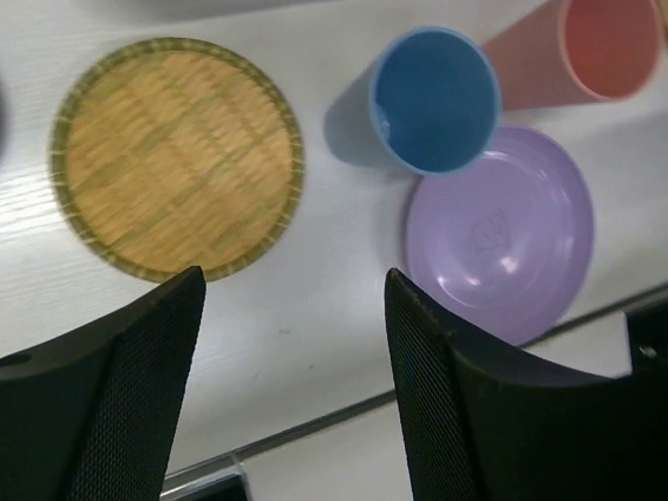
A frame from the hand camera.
(1) How much space is there between your fingertips and the woven tan plate at (177, 164)?
(1) 0.227 meters (2) 0.427 meters
Solution: (1)
(2) left or right for the blue cup
(1) left (2) right
Solution: (2)
(3) How far into the scene is the blue cup, counting from the camera?
(1) 0.328 meters (2) 0.541 meters (3) 0.894 meters
Solution: (1)
